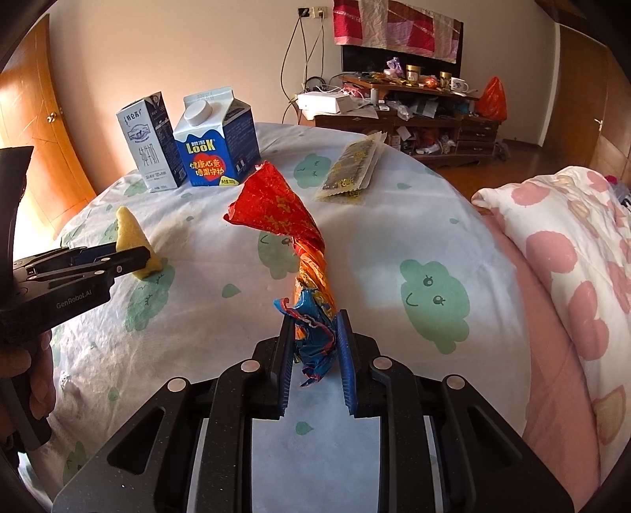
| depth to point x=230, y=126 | 219 mm |
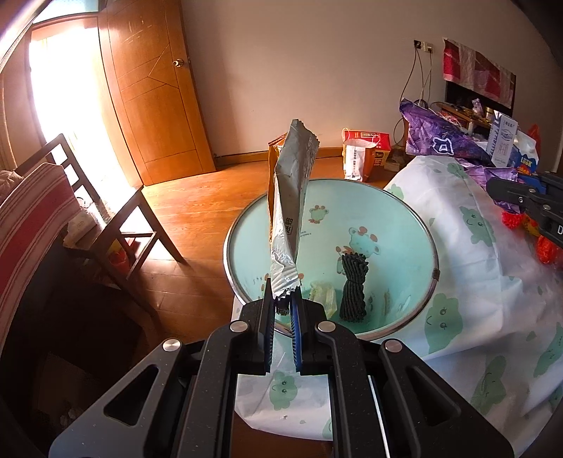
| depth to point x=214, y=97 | 1384 mm |
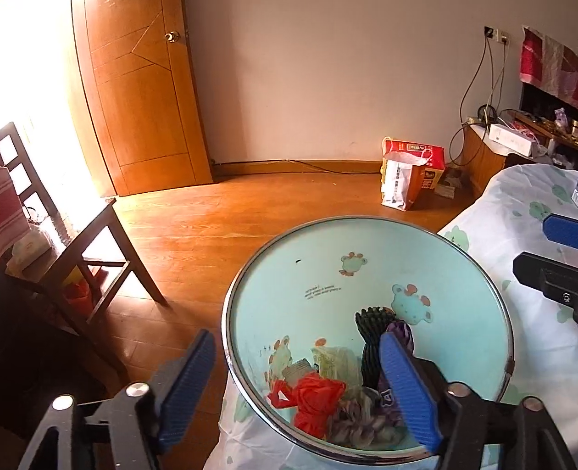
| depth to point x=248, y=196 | 1579 mm |
